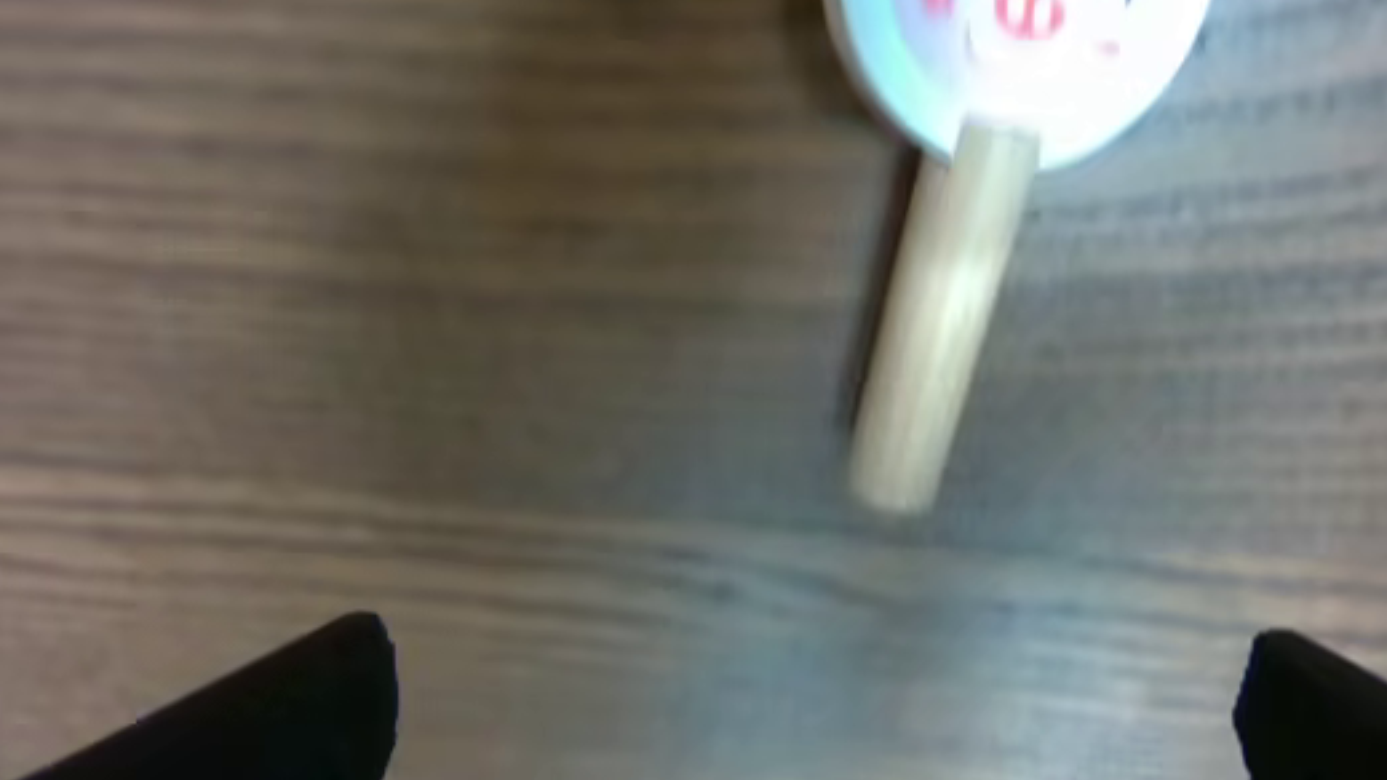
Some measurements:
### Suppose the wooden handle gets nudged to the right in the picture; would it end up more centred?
no

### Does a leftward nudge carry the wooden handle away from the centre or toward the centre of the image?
toward the centre

